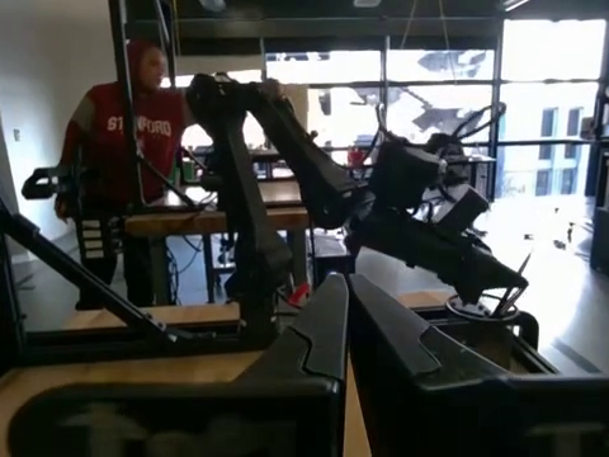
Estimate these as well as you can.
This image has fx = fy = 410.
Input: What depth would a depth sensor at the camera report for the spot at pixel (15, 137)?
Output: 3.43 m
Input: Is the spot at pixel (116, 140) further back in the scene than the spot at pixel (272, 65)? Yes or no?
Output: no
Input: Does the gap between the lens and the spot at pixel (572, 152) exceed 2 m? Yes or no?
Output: yes
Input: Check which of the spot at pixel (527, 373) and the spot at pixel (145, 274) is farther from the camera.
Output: the spot at pixel (145, 274)
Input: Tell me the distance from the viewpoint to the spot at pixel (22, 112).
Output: 3.48 m
